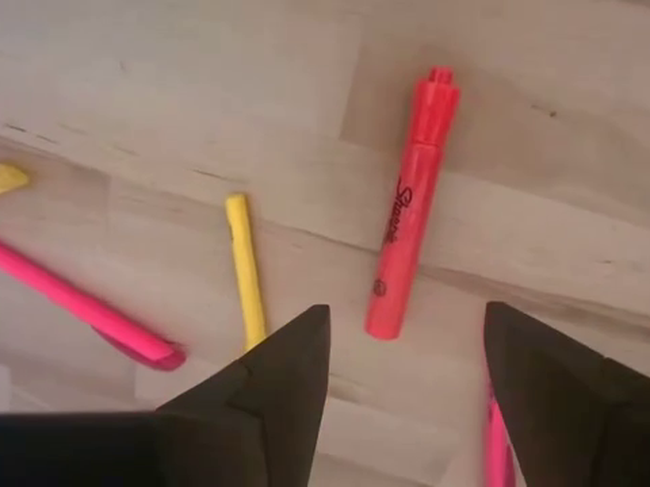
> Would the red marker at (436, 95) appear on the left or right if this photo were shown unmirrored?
right
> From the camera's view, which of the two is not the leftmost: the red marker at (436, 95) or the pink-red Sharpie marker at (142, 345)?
the red marker
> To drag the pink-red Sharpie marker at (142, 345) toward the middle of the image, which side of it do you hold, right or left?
right
